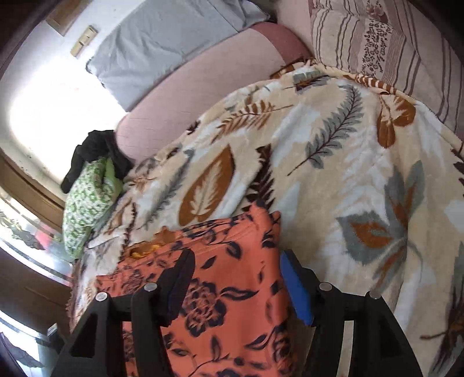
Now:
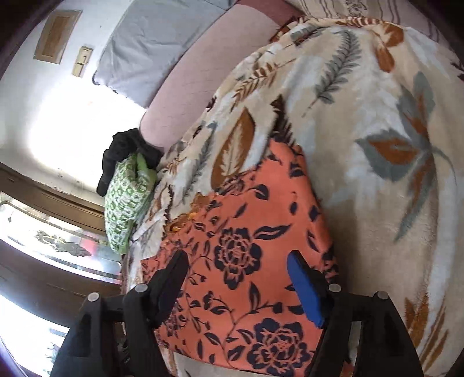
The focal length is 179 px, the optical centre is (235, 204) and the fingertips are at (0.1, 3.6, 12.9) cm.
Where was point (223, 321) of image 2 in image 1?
[184, 363]
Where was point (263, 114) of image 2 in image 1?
[246, 160]
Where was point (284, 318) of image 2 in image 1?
[245, 370]
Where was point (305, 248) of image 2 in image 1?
[262, 317]
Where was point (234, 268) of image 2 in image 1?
[197, 318]
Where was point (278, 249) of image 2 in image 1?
[242, 311]
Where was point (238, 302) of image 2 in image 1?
[200, 349]
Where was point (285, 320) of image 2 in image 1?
[245, 371]
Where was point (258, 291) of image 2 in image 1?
[220, 344]
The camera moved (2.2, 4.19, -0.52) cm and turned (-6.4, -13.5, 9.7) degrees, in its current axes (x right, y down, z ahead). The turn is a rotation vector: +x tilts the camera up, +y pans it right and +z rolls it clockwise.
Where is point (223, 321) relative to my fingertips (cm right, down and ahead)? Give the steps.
Match in image 1: (184, 363)
Lens distortion: too large to triangulate
Depth ~ 18.0 cm
Right of the camera ~ -1.4 cm
Down from the camera ~ 14.0 cm
Offset = (right, down, depth) - fingertips = (-1.4, 14.0, 18.0) - (0.1, 3.6, 12.9) = (-1.5, 10.4, 5.1) cm
Is that point where the fingertips would close? no
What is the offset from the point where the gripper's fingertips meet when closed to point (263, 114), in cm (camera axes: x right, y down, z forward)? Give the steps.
Match in image 1: (246, 160)
Lens distortion: too large to triangulate
Depth ~ 29.8 cm
Right of the camera ~ 5.2 cm
Down from the camera ~ -16.6 cm
Offset = (right, down, depth) - fingertips = (5.2, -16.6, 29.8) - (0.1, 3.6, 12.9) = (5.1, -20.2, 16.9) cm
Is that point where the fingertips would close? no
